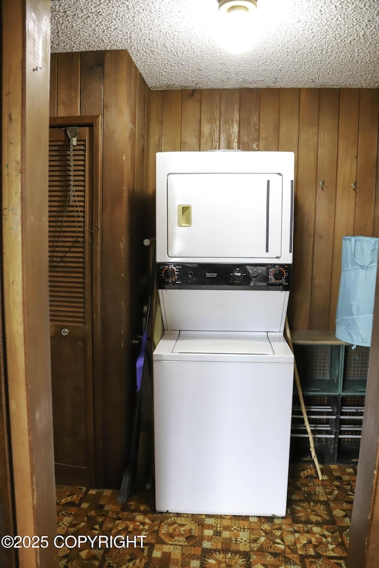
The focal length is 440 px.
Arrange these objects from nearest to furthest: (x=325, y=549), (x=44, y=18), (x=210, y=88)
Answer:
(x=44, y=18), (x=325, y=549), (x=210, y=88)

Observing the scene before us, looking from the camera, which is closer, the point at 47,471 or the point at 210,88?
the point at 47,471

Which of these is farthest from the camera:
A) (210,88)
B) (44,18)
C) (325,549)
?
(210,88)

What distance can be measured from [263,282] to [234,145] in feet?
3.15

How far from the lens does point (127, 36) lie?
2.01 meters

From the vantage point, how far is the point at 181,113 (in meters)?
2.72

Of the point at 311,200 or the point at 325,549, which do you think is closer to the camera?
the point at 325,549

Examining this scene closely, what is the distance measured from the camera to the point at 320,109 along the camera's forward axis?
8.74ft

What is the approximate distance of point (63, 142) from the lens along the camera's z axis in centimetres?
225

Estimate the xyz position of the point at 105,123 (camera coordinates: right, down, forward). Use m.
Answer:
(-0.42, -0.79, 2.20)

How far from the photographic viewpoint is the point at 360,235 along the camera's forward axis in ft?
9.00

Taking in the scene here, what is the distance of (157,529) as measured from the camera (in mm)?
2104

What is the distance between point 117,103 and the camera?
2.18 m

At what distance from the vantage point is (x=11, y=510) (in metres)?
1.19

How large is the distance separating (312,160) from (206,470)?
6.15ft

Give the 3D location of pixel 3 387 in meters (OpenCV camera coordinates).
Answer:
(-0.48, 0.27, 1.15)

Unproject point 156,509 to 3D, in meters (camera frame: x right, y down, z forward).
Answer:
(-0.17, 1.13, 2.22)

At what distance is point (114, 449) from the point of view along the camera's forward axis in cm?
238

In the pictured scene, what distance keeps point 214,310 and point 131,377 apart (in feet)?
1.99

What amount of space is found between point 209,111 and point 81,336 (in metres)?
1.54

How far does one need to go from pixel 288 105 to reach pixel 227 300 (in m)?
1.28

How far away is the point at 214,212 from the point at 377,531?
1486 mm

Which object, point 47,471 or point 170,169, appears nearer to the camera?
point 47,471
